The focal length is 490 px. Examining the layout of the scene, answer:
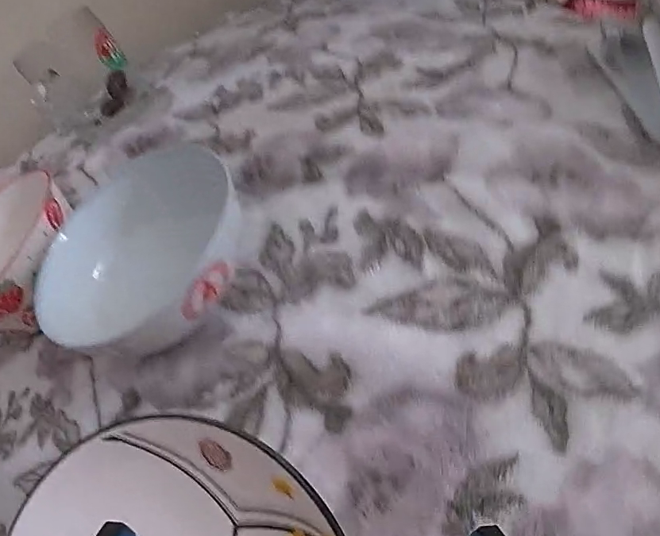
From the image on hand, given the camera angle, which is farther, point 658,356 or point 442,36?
point 442,36

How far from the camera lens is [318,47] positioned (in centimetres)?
36.2

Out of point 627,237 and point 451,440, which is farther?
point 627,237

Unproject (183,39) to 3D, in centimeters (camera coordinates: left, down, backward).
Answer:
(15.8, -27.3, -50.3)

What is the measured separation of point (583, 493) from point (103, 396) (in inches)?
8.76

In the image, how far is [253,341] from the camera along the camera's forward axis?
0.688ft

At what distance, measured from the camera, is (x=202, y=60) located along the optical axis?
42.2 centimetres

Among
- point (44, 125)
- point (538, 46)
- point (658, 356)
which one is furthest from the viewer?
point (44, 125)

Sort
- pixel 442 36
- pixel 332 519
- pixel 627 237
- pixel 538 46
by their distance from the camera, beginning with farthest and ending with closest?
pixel 442 36 > pixel 538 46 > pixel 627 237 > pixel 332 519

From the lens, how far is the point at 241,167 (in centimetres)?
29.3

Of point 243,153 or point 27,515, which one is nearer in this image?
point 27,515

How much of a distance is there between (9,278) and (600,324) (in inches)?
11.42

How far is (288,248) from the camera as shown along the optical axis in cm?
24.1

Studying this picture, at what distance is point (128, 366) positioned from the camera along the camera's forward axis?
0.230m

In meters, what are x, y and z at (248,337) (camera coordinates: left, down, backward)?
(0.036, 0.031, -0.215)

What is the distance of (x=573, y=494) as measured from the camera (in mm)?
139

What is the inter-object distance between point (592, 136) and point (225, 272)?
0.200m

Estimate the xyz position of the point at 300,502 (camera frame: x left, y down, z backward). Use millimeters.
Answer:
(9, 76, -146)

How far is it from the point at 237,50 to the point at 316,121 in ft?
0.565

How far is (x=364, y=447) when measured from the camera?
0.564ft

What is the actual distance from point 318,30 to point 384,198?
22.5cm

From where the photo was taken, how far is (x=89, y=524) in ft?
0.577

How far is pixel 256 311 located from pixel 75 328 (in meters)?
0.088
